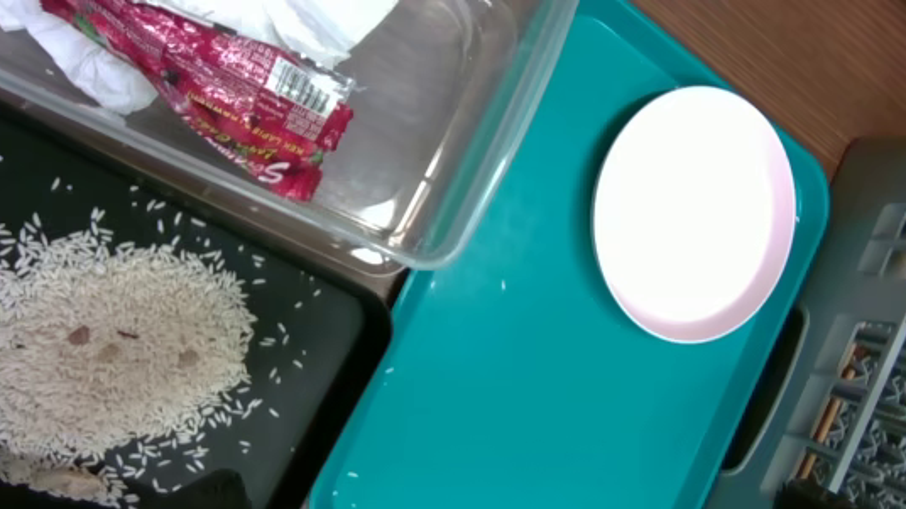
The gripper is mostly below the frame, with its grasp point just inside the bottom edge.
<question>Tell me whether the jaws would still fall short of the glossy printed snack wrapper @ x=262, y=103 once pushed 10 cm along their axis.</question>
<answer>yes</answer>
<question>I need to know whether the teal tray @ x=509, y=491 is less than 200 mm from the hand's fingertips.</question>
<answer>no</answer>
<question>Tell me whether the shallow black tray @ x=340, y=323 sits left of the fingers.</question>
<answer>yes</answer>
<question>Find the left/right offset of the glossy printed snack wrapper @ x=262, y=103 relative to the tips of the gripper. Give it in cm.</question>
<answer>left 12.5 cm</answer>
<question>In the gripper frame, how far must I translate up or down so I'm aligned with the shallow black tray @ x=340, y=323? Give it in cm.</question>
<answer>down 8.6 cm</answer>
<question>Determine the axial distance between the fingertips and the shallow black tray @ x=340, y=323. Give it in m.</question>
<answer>0.227 m</answer>
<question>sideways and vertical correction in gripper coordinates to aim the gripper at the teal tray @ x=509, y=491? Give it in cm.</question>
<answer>left 0.4 cm, down 22.5 cm</answer>
